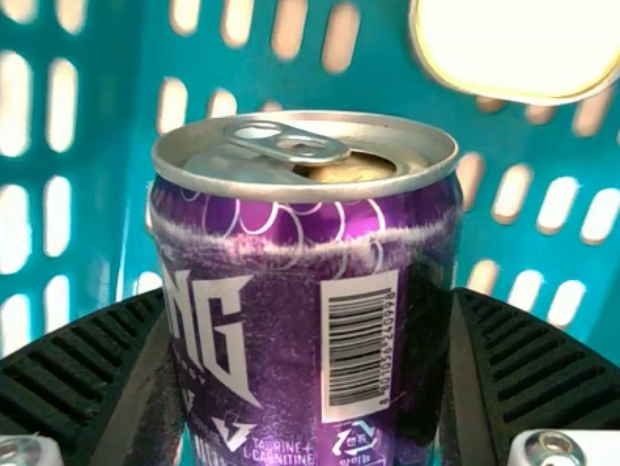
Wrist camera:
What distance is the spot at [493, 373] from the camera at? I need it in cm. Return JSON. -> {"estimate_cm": 8.8}
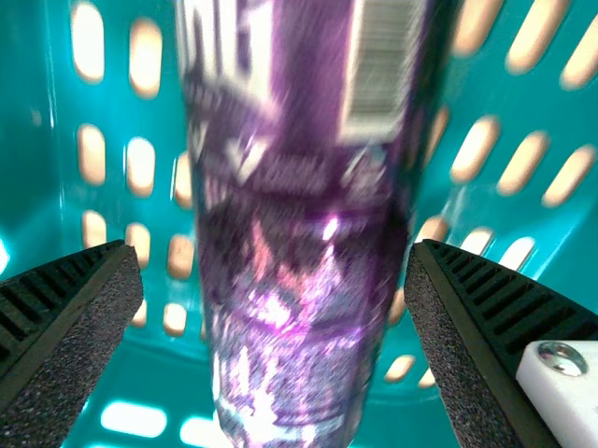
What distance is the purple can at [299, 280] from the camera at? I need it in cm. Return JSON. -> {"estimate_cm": 8.8}
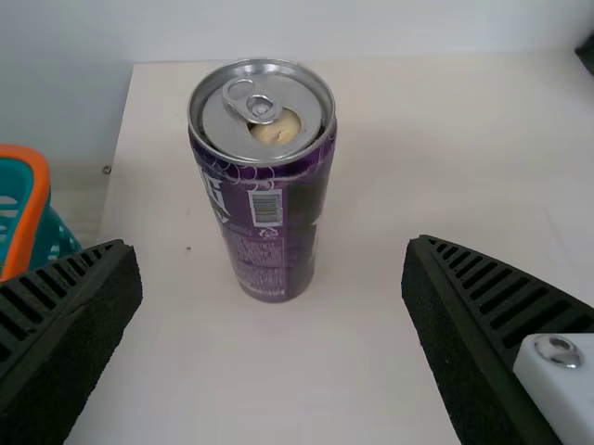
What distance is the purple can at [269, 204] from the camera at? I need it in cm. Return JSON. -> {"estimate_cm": 14.4}
